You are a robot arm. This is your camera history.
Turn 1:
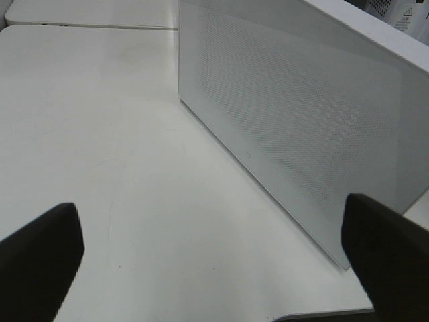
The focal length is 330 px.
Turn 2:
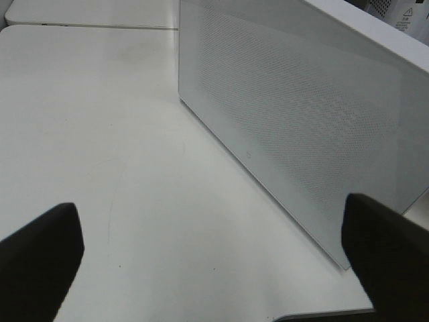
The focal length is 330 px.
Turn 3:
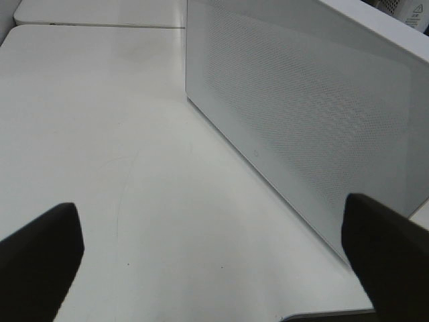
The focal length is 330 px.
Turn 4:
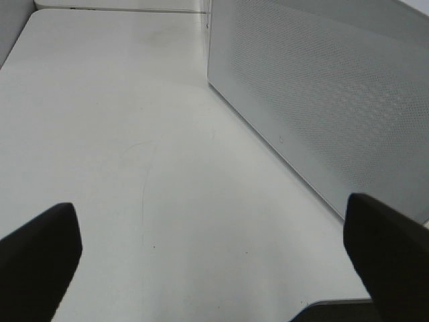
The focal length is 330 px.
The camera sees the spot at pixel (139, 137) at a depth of 47.8 cm.
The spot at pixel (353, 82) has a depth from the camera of 30.8 cm.
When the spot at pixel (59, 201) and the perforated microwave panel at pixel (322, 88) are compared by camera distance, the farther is the spot at pixel (59, 201).
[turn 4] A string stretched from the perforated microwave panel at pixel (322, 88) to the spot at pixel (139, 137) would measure 26.1 cm.
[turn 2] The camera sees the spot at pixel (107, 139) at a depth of 49.5 cm.
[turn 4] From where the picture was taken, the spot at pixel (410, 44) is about 25.0 cm away.
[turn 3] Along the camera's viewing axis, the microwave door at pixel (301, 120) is 34.0 cm out.
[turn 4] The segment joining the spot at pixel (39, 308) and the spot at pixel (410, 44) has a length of 27.9 cm.
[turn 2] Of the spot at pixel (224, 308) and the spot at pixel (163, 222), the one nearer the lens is the spot at pixel (224, 308).
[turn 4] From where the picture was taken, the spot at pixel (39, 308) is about 9.6 cm away.
